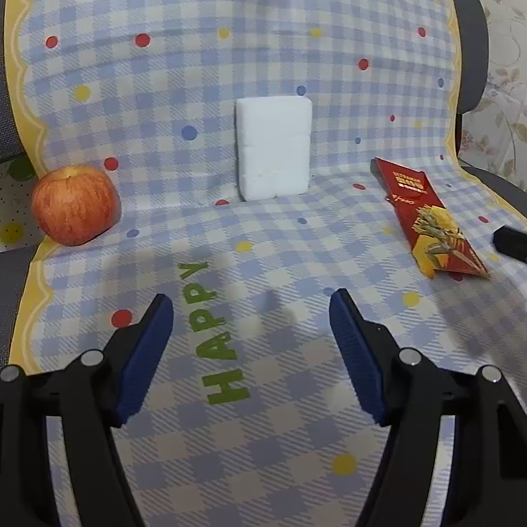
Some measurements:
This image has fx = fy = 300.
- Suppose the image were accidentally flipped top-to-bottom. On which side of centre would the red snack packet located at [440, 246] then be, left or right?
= right
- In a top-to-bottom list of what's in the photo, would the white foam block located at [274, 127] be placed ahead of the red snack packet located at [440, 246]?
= yes
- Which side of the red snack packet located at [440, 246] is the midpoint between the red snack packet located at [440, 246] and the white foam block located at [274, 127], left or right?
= left
